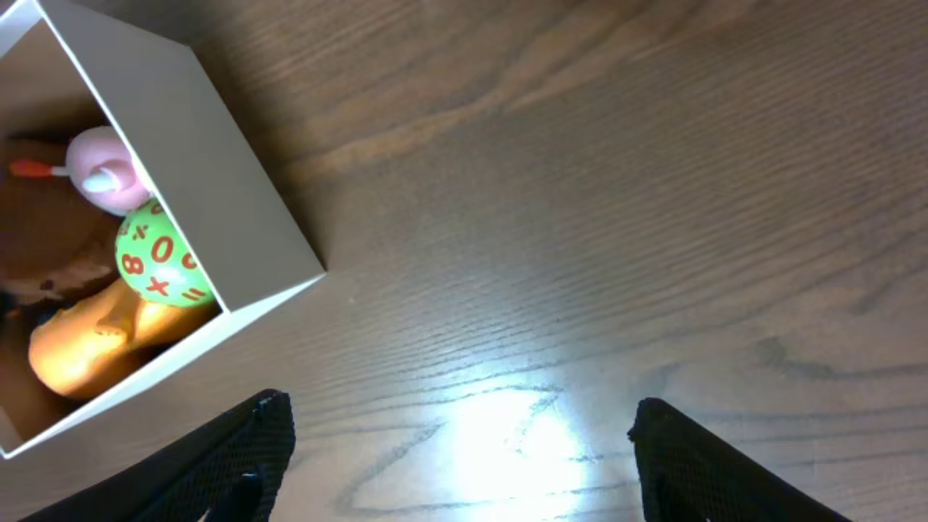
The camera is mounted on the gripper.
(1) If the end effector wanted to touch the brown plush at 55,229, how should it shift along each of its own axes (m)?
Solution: Move the gripper 0.260 m to the left, 0.036 m down and 0.205 m forward.
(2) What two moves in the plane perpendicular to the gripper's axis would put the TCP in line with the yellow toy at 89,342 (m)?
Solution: The alignment correction needed for the yellow toy at 89,342 in the tool frame is 0.232 m to the left and 0.097 m down.
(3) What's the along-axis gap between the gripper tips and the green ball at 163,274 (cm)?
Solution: 14.1 cm along the approach axis.
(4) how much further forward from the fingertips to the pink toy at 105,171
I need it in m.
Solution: Something like 0.207 m.
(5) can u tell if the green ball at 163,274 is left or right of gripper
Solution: Left, as far as I can tell.
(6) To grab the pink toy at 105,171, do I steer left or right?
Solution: Confirmed: left.
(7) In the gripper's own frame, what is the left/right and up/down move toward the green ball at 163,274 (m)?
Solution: The sideways and vertical offset from the gripper's axis to the green ball at 163,274 is 0.153 m to the left and 0.036 m down.
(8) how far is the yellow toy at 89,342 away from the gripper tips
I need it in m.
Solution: 0.303 m away.
